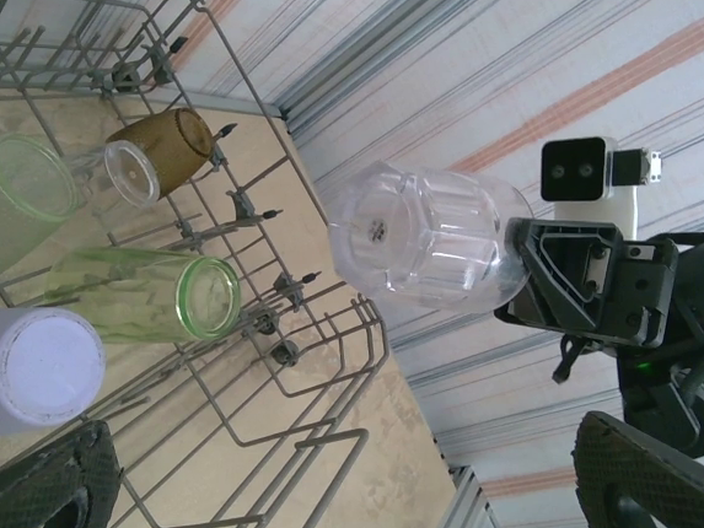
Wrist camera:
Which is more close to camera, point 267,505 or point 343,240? Point 343,240.
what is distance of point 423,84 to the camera About 78.3 cm.
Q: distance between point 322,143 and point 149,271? About 60.9 cm.
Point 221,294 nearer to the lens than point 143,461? Yep.
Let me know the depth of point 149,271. About 33.1 cm.
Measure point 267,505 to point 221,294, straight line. About 27.6 cm.
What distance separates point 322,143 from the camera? About 88.9 cm.
